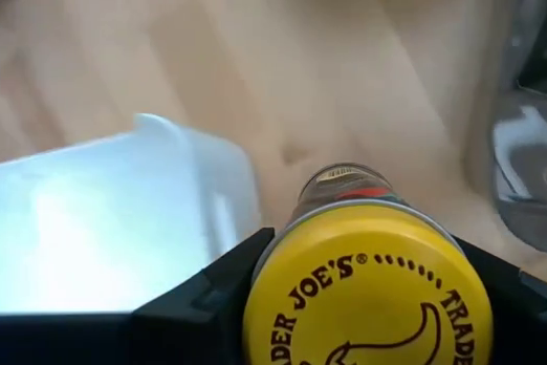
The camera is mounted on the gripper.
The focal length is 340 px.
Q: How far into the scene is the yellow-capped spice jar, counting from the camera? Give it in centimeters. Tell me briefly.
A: In this image, the depth of the yellow-capped spice jar is roughly 6.9 cm.
